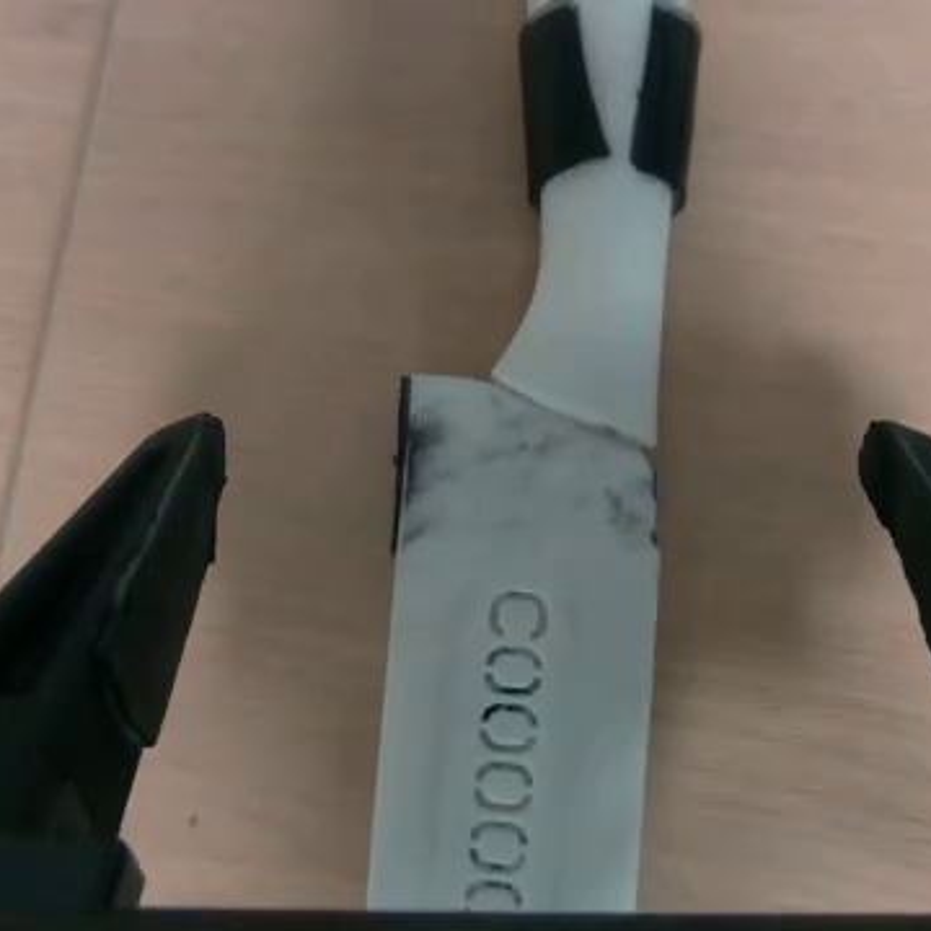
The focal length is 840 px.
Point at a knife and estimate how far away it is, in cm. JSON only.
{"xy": [518, 699], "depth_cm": 13.0}
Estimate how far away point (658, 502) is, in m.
0.14
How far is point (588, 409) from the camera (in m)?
0.14
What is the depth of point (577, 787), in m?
0.13
